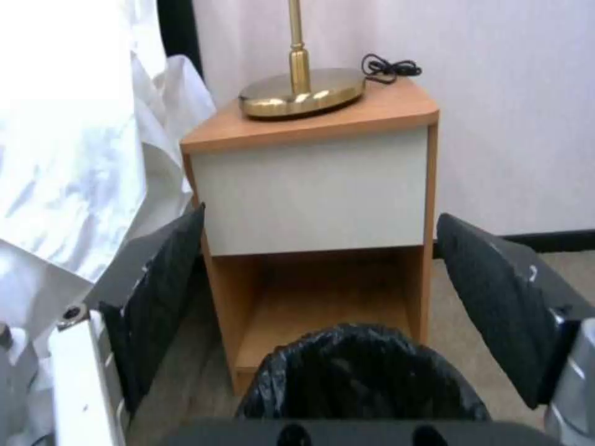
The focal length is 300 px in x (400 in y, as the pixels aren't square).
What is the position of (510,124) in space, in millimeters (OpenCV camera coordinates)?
(538, -184, 751)

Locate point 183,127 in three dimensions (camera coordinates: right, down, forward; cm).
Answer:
(-24.8, -15.7, 66.6)

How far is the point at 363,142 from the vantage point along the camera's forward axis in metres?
0.43

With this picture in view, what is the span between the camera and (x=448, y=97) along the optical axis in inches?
29.59

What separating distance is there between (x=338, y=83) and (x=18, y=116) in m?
0.41

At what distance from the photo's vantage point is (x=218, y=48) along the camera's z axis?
30.76 inches

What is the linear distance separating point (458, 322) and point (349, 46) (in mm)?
580

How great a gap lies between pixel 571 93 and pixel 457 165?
26.6 centimetres

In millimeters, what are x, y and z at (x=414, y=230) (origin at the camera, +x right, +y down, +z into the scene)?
(184, 9, 470)

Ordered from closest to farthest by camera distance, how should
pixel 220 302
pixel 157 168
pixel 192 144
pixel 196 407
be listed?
pixel 157 168, pixel 192 144, pixel 220 302, pixel 196 407

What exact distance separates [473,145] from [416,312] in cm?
43.6

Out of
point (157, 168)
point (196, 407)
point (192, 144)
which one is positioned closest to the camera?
point (157, 168)

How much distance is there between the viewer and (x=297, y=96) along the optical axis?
1.539 ft

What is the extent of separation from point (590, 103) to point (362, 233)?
0.67 meters

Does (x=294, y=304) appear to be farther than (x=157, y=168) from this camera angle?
Yes

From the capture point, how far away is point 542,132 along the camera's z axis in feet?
2.45

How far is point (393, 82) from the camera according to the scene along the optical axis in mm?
585

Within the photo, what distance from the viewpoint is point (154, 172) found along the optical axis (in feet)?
1.23

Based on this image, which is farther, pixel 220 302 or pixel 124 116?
pixel 220 302

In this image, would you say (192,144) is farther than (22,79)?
Yes

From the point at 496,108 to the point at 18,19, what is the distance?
0.88 meters

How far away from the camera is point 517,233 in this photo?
0.85 m

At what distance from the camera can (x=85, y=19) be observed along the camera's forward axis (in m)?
0.26
